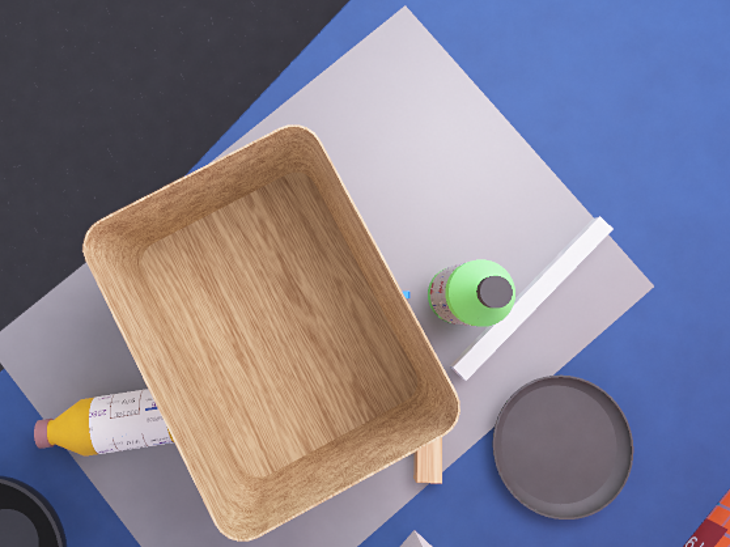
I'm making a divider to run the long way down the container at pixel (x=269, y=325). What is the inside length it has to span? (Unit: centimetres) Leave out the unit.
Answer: 30
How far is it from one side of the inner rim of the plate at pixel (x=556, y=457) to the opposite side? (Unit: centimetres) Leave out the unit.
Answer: 15
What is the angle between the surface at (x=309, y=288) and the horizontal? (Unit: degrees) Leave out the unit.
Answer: 0
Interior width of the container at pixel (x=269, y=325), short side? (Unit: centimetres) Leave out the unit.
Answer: 23
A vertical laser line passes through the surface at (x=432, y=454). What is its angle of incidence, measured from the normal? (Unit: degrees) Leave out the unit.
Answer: 0
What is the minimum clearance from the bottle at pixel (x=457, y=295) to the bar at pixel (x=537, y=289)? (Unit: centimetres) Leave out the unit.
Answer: 2
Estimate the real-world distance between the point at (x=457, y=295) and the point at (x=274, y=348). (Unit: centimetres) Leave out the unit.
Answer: 23
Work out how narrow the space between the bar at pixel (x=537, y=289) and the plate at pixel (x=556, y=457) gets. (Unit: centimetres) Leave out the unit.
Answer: 5
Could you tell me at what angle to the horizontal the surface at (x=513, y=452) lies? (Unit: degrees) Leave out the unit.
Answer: 0
